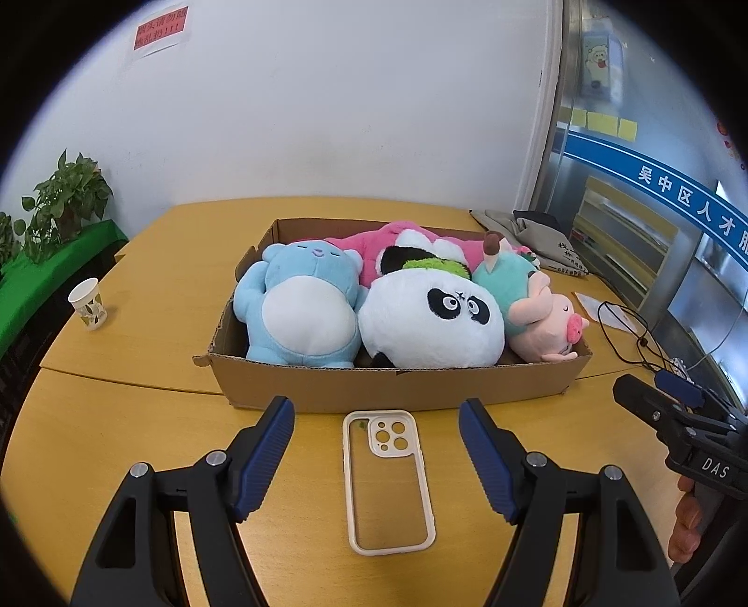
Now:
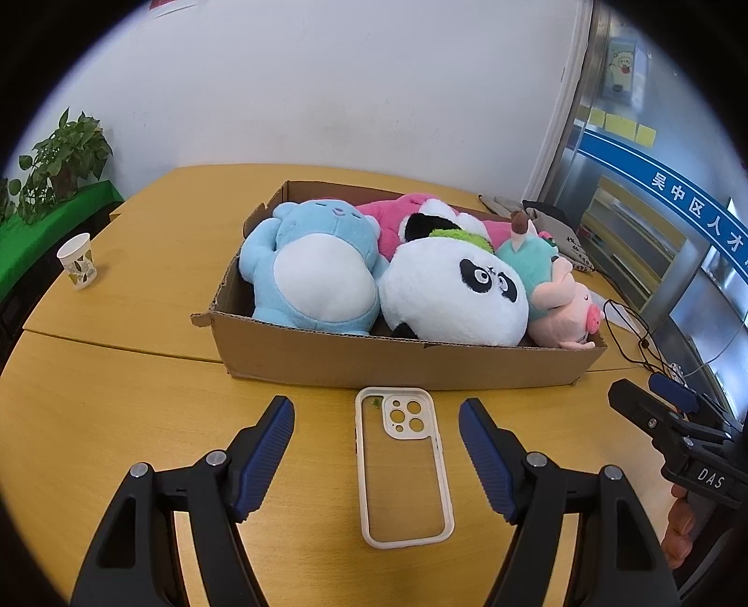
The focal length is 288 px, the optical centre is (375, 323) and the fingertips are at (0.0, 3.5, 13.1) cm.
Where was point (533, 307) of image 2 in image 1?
[510, 324]
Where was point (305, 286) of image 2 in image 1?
[290, 326]
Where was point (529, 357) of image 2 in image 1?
[504, 375]
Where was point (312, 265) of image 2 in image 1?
[295, 306]
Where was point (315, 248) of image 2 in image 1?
[297, 290]
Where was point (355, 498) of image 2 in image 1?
[343, 512]
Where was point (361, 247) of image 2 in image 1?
[340, 284]
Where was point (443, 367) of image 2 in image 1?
[420, 390]
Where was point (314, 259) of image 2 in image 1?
[297, 301]
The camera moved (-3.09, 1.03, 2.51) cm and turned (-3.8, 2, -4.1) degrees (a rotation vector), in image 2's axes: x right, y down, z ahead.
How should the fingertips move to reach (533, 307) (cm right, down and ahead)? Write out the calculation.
In image 1: (510, 324)
Lens distortion: too large to triangulate
Depth by eye ~ 29.6 cm
Right of the camera ~ 18.2 cm
Down from the camera ~ -1.8 cm
From the fingertips = (right, down, depth) - fingertips = (18.2, -1.8, 29.6) - (0.0, 3.5, 13.1) = (18.2, -5.3, 16.5) cm
If I closed now, would that point be between the fingertips? no
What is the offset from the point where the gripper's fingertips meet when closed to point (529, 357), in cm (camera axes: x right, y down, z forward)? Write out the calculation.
In image 1: (504, 375)
Lens distortion: too large to triangulate
Depth by eye ~ 25.6 cm
Right of the camera ~ 15.3 cm
Down from the camera ~ 3.5 cm
From the fingertips = (right, down, depth) - fingertips = (15.3, 3.5, 25.6) - (0.0, 3.5, 13.1) = (15.3, 0.0, 12.5) cm
If I closed now, would that point be between the fingertips? no
